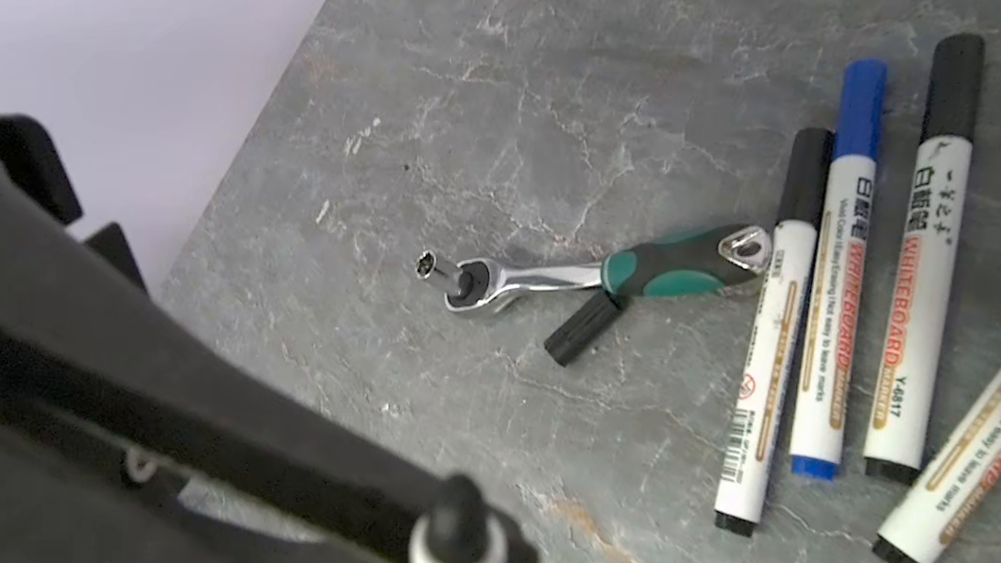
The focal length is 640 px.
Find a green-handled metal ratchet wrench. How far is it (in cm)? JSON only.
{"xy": [704, 261], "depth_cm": 23.8}
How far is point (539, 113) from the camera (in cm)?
33.8
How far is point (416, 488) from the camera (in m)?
0.060
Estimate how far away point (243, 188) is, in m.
0.544
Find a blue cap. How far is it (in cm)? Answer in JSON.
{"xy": [860, 103], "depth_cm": 22.3}
